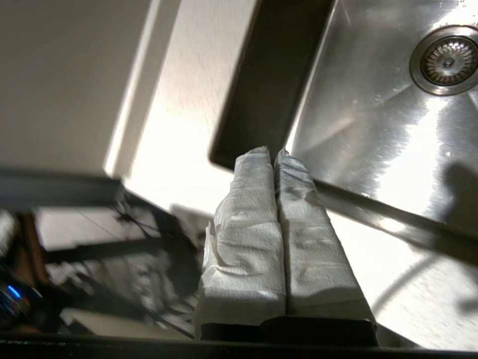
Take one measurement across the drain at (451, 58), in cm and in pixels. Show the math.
Physical size ~ 11.1 cm
Opposite edges: (441, 29), (462, 91)
Size in pixels = sqrt((462 - 441)**2 + (91 - 29)**2) = 65 px
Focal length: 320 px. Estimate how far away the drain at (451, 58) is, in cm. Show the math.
Depth = focal length * physical size / size in pixels = 320 * 11.1 / 65 = 54.6 cm
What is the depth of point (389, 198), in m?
0.562
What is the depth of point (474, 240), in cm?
49.1
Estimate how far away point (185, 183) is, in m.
0.503
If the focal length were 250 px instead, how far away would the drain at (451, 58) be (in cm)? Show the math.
Depth = focal length * physical size / size in pixels = 250 * 11.1 / 65 = 42.7 cm
